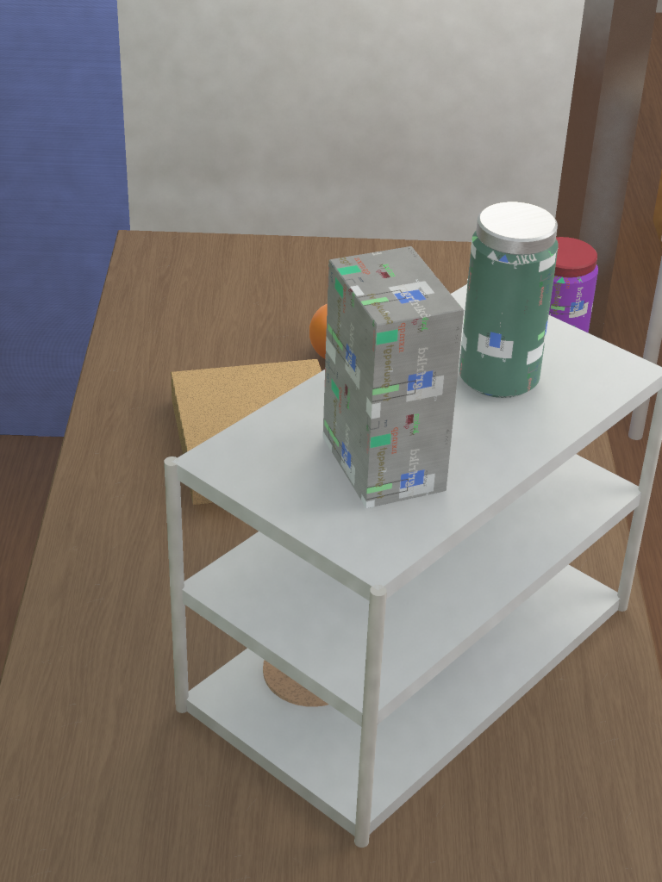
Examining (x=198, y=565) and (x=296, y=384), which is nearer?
(x=198, y=565)

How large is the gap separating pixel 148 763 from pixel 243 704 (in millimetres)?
99

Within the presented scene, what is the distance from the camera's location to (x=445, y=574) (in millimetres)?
1282

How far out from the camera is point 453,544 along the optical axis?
1128mm

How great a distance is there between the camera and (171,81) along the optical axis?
2.10m

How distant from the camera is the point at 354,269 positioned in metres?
1.10

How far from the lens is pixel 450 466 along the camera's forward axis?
1.19 m

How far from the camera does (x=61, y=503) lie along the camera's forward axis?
5.164 ft

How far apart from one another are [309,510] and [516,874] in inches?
13.89

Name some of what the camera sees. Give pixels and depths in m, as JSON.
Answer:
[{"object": "jar", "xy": [508, 299], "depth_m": 1.197}]

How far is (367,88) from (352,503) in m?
1.10

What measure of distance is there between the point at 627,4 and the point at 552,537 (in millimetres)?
1751

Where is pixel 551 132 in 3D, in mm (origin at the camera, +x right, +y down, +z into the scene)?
(315, -442, 2138)

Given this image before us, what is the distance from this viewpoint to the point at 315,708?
1334 millimetres

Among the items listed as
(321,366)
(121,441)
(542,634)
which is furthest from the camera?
(321,366)

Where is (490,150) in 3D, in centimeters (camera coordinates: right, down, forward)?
(23.1, -42.0, 215.7)

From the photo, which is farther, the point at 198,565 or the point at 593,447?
the point at 593,447

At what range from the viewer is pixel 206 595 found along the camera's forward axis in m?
1.25
